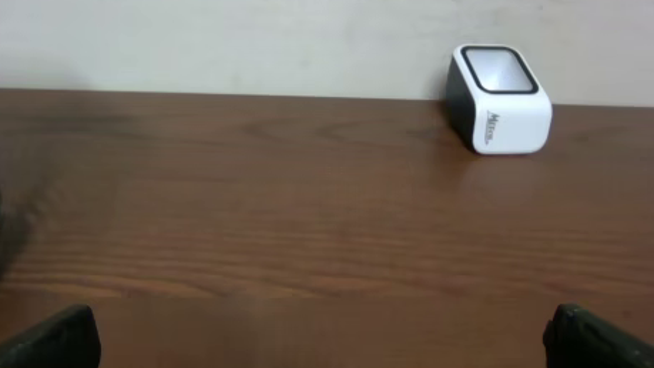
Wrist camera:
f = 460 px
The depth offset of the spot at pixel (438,198) relative to the spot at pixel (536,288) is 9 centimeters.
Of the spot at pixel (184,250) and the spot at pixel (14,59), the more remote from the camera is the spot at pixel (14,59).
The spot at pixel (596,274) and the spot at pixel (438,198) sit about 14 centimeters from each other.
